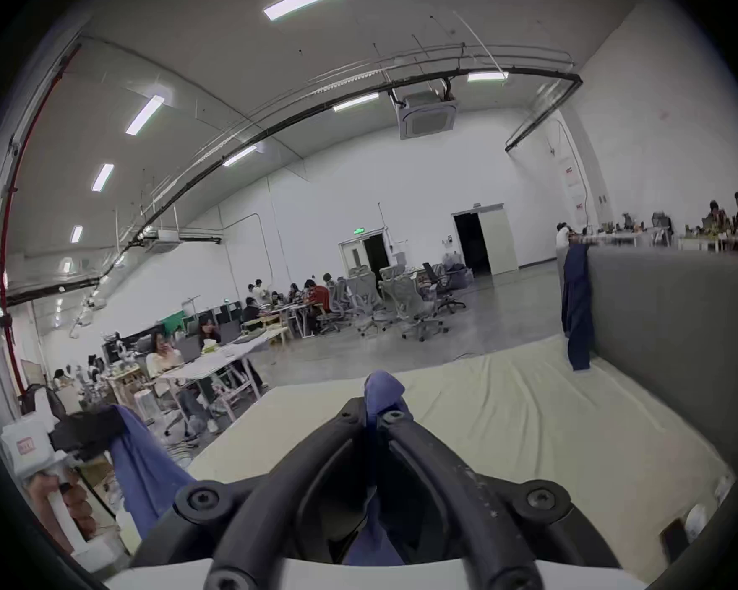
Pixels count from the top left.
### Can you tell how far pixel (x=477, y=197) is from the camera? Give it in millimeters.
6352 millimeters

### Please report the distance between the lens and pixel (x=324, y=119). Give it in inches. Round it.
208 inches

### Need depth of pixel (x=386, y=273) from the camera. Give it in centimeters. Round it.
301 centimeters

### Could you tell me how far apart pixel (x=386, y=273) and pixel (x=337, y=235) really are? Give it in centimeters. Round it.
483 centimeters

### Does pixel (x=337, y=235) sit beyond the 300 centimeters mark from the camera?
Yes

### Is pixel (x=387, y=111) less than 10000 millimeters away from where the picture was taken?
Yes

